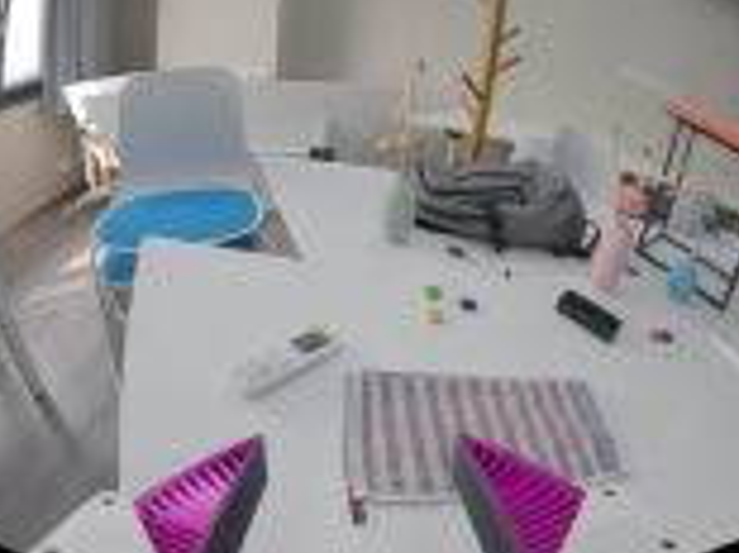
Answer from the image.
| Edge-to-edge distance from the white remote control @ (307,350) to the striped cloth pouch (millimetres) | 42 |
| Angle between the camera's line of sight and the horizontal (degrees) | 31 |
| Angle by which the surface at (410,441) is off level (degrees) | 2 |
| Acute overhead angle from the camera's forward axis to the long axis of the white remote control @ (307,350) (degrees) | 35 |
